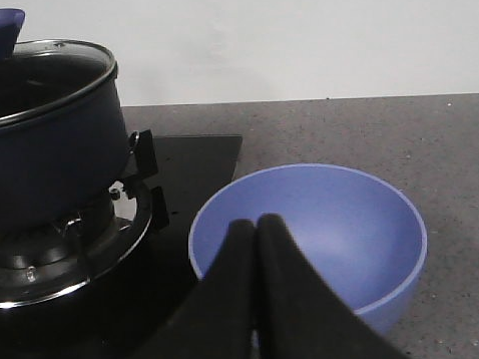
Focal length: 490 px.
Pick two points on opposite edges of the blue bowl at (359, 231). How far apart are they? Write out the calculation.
Physical size ≈ 15.1 cm
Opposite edges: (207, 202), (422, 268)
Apparent size = sqrt((422 - 207)^2 + (268 - 202)^2) = 225 px
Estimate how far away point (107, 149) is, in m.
0.378
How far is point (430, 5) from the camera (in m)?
0.597
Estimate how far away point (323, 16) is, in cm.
61.0
